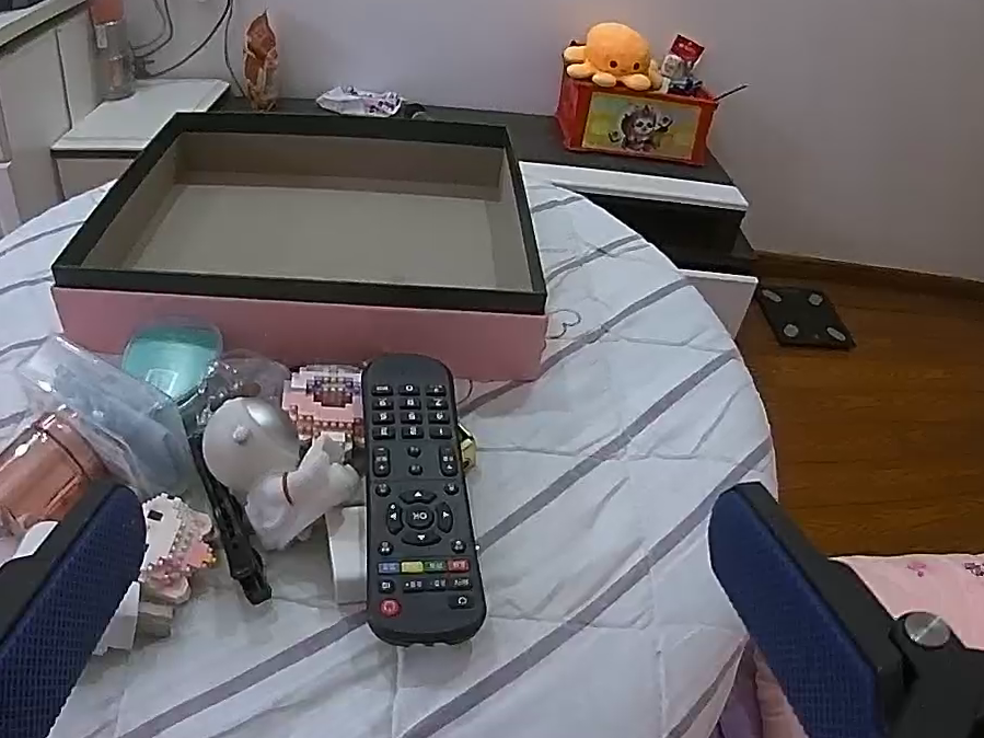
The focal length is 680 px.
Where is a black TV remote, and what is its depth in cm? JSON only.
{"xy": [426, 592], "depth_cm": 24.0}
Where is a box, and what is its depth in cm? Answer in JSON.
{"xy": [323, 237], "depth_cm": 48.4}
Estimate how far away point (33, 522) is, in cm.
24.7
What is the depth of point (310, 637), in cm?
24.5
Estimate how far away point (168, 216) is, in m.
0.499
